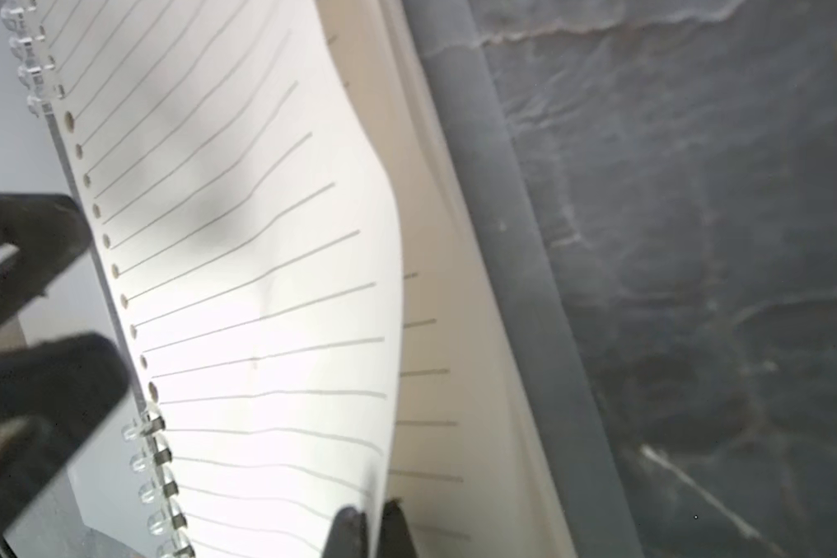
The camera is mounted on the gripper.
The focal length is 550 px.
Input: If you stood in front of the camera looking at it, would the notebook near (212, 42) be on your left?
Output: no
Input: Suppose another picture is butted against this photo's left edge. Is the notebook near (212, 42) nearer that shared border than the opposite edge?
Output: yes
